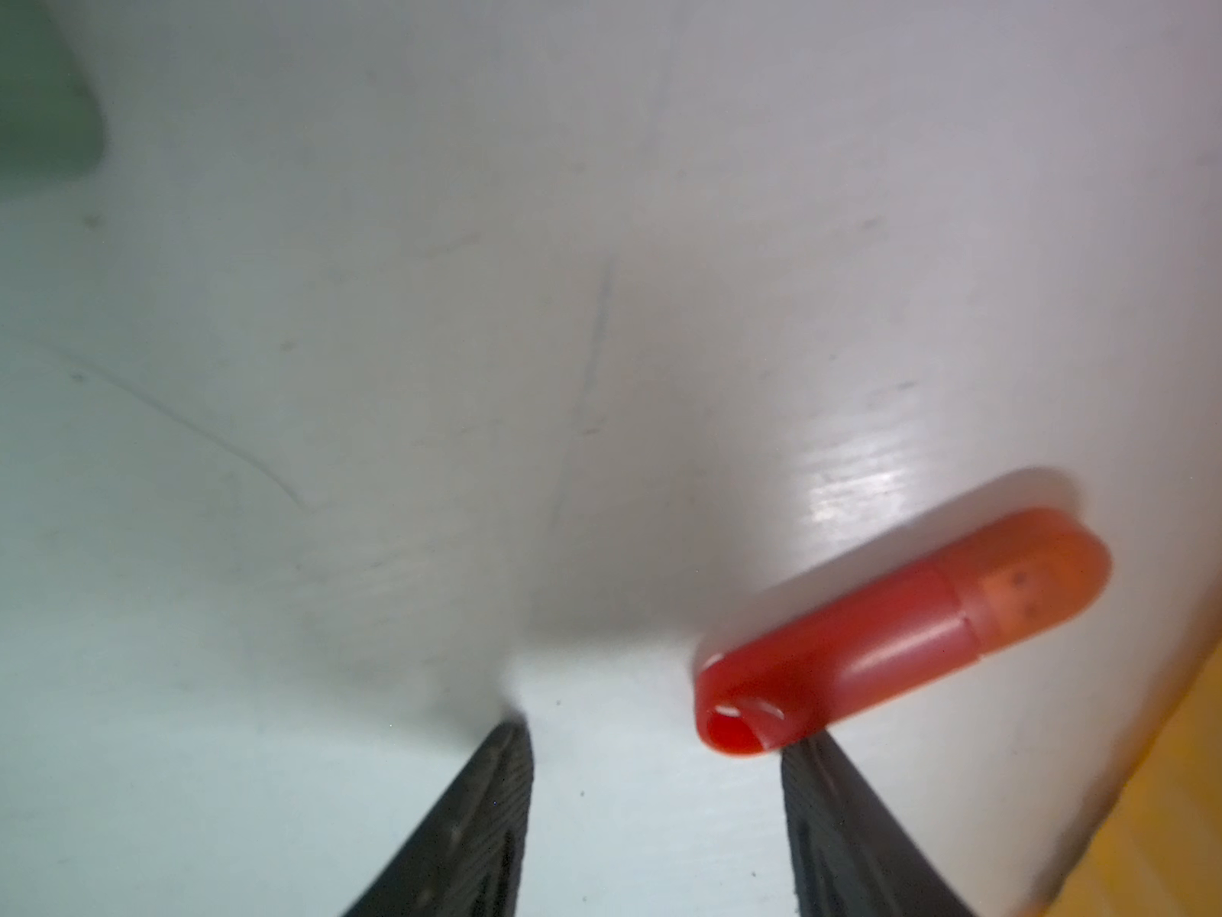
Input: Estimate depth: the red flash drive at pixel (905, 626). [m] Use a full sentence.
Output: Seen from the camera, the red flash drive at pixel (905, 626) lies at a depth of 0.075 m.
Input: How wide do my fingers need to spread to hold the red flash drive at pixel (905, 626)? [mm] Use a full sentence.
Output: The red flash drive at pixel (905, 626) is roughly 17 mm across.
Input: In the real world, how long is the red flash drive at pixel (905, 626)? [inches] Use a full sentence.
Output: The real-world length of the red flash drive at pixel (905, 626) comes to approximately 2.6 in.
